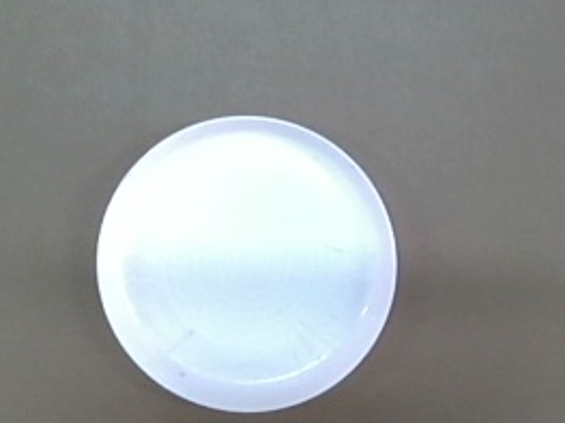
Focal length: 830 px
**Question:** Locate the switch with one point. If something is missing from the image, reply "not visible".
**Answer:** not visible

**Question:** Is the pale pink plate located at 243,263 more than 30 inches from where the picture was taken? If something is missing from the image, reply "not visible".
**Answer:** no

